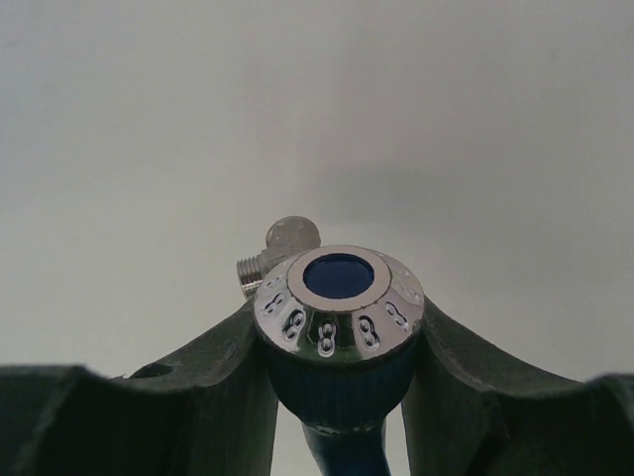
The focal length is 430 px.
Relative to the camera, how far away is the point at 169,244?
0.950ft

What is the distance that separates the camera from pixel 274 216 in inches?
10.83

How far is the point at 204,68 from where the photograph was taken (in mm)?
314

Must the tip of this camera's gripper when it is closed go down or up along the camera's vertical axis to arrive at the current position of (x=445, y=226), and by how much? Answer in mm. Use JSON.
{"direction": "up", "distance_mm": 24}

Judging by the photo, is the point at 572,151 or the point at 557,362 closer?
the point at 557,362

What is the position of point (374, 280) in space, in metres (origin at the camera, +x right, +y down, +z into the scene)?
(0.014, 0.010, 0.102)

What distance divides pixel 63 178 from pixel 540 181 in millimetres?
326

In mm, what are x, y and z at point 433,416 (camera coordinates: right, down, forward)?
(25, 38, 90)

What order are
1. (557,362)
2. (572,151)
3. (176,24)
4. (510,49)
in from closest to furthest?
(557,362) < (572,151) < (510,49) < (176,24)

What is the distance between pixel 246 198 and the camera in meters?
0.283

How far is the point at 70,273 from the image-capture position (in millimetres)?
304

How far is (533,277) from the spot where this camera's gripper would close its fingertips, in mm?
137

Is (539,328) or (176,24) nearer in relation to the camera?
(539,328)

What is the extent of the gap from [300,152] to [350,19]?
0.102 m

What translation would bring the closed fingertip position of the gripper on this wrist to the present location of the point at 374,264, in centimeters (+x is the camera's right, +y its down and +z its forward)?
(0.6, -1.0, -4.2)

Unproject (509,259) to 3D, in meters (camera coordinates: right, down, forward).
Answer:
(0.109, 0.012, 0.234)

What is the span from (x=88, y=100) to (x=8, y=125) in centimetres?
7.2

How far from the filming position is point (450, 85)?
26.5 centimetres

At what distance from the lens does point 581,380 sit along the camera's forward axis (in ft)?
0.693

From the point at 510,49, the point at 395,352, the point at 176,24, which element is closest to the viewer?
the point at 395,352

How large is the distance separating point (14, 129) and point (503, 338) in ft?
1.259

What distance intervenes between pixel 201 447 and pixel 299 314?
0.037 m

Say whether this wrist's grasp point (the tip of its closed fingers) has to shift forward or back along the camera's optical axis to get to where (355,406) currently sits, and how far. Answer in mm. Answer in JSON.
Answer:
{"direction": "back", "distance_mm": 56}

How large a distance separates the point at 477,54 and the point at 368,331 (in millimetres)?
241

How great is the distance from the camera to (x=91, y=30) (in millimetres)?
349

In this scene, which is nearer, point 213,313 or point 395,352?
point 395,352

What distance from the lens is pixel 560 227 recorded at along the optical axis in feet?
0.756
